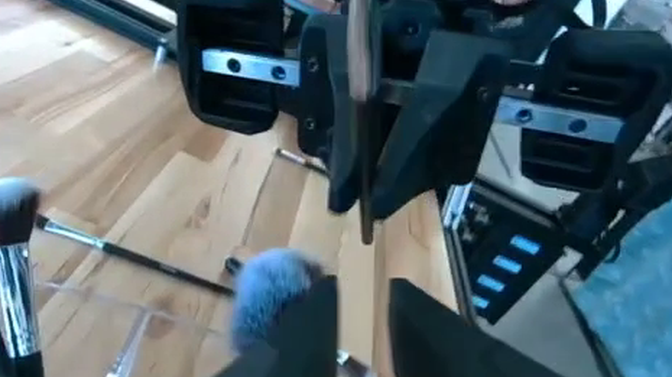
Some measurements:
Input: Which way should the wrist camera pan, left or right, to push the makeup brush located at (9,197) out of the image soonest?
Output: right
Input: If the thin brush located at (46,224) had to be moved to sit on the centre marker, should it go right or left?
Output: right
